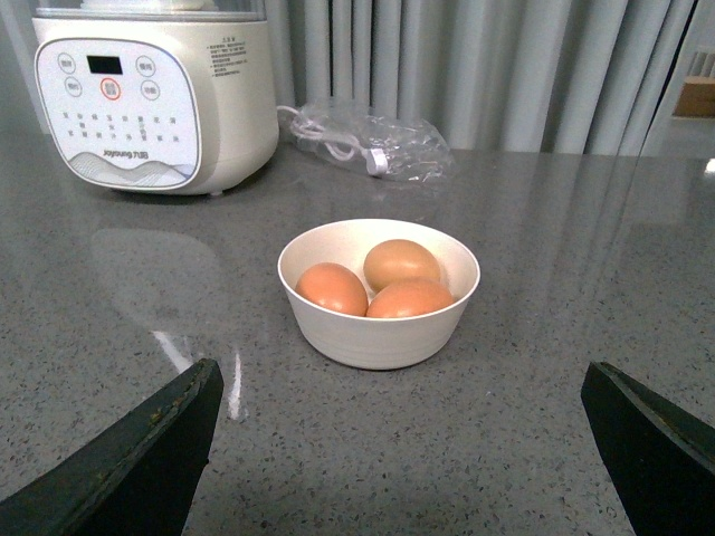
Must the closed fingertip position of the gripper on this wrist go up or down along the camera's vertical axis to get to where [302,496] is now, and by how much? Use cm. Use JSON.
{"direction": "down", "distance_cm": 7.2}

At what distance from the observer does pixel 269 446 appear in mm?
208

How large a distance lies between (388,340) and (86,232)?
12.95 inches

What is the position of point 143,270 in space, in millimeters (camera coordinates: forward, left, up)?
(348, 169, 2)

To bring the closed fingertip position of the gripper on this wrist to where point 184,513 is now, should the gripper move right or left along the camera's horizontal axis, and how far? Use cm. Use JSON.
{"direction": "left", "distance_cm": 4.1}

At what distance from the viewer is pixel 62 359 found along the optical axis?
0.847 feet

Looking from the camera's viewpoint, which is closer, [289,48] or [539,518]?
[539,518]

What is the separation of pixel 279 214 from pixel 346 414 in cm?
26.9

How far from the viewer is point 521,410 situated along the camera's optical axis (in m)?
0.230

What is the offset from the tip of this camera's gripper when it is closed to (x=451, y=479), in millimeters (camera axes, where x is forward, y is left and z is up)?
(94, -33, -68)

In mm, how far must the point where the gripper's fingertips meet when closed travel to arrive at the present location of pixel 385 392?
145

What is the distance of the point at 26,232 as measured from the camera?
407 mm

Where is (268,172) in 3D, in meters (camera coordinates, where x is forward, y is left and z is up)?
(0.569, 0.115, 0.130)

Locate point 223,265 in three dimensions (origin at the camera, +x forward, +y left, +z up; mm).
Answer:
(358, 108, 7)

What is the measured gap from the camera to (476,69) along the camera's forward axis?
0.618m

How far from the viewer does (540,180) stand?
56.4 cm

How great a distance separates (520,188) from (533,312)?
0.892 ft

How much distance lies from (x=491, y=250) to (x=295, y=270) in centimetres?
19.1

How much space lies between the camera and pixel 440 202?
48.9 centimetres

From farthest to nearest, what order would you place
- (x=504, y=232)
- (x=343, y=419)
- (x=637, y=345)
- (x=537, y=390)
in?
1. (x=504, y=232)
2. (x=637, y=345)
3. (x=537, y=390)
4. (x=343, y=419)

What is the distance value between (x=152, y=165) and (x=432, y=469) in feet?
1.229

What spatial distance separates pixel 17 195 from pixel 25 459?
1.329ft

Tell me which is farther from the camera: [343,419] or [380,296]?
[380,296]

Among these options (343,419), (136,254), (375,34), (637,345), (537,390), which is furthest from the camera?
(375,34)

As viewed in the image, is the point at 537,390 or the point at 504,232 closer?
the point at 537,390

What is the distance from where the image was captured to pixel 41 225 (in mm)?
422

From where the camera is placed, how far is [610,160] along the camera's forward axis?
65.1cm
